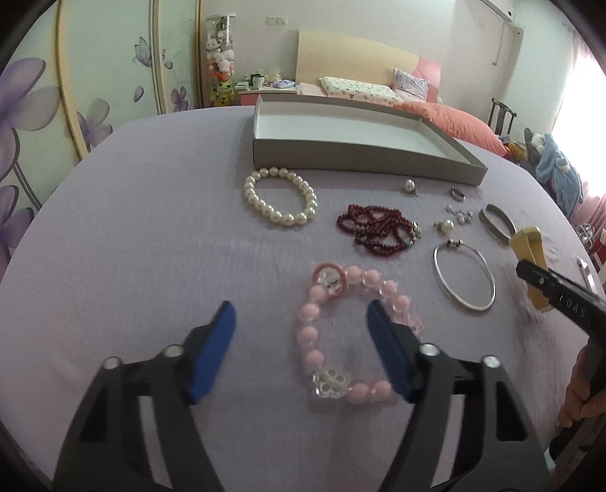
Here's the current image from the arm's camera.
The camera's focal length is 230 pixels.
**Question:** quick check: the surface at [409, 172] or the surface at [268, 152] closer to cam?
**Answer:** The surface at [268, 152].

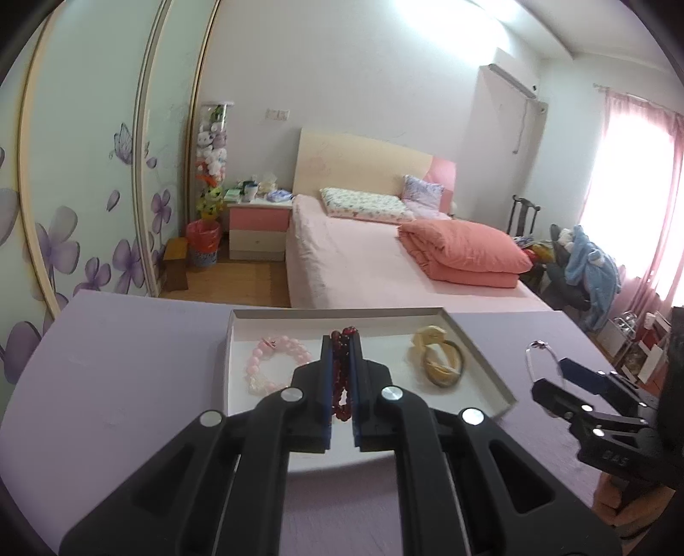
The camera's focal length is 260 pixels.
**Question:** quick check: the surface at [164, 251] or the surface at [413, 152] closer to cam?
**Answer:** The surface at [164, 251].

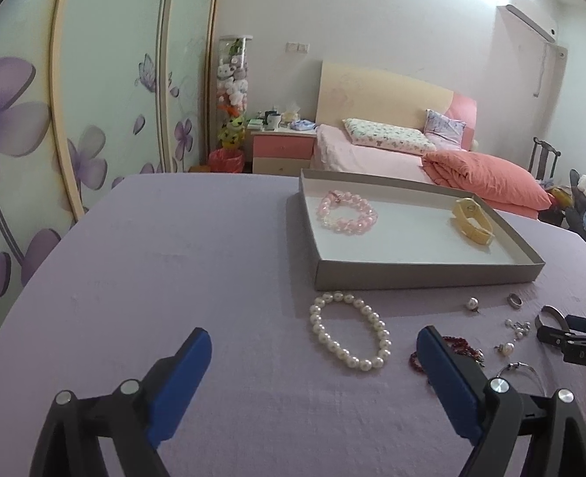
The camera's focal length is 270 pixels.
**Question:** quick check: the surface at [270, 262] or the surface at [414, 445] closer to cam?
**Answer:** The surface at [414, 445].

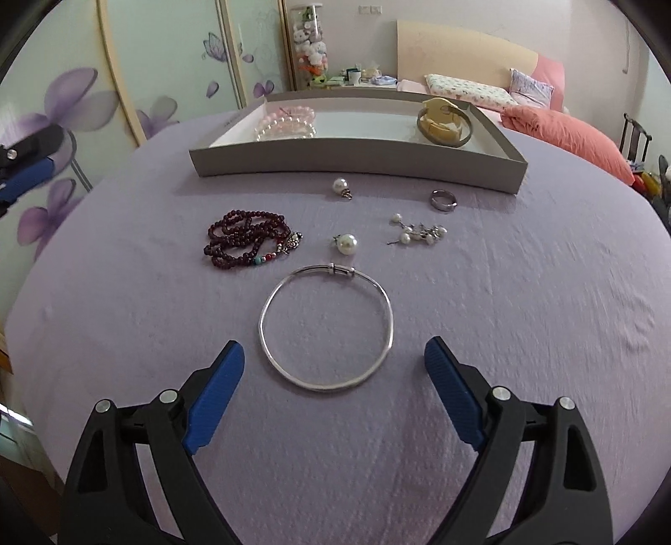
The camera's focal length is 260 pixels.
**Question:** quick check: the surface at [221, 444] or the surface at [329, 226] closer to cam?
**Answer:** The surface at [221, 444].

